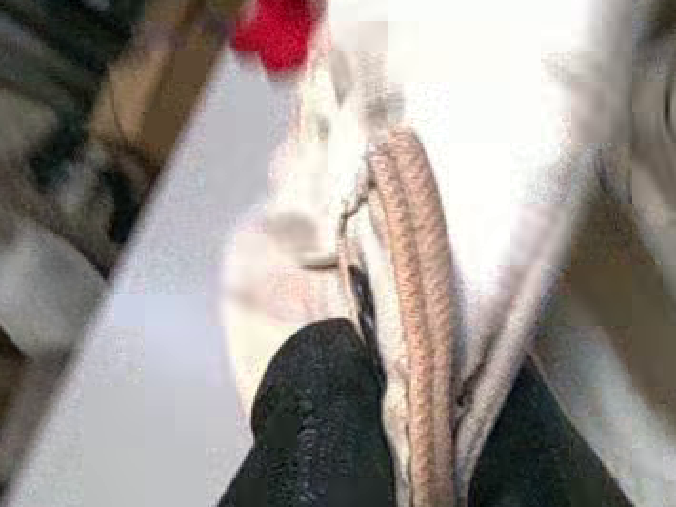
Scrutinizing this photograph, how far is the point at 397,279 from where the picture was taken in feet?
0.22

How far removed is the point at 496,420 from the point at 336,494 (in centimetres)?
1.6

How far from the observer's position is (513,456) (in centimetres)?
6.1

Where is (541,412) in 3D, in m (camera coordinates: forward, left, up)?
(0.065, -0.017, -0.014)

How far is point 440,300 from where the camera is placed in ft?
0.21

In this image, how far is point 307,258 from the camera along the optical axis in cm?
14.5

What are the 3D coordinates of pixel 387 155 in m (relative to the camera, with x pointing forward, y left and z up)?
(0.073, -0.005, 0.009)

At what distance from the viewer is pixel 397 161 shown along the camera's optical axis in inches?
2.83

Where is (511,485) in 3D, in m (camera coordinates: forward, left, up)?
(0.059, -0.013, -0.018)

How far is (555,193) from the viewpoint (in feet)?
0.23

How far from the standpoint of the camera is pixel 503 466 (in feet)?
0.20

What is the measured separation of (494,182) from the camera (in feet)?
0.25

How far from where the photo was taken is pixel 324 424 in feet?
0.21
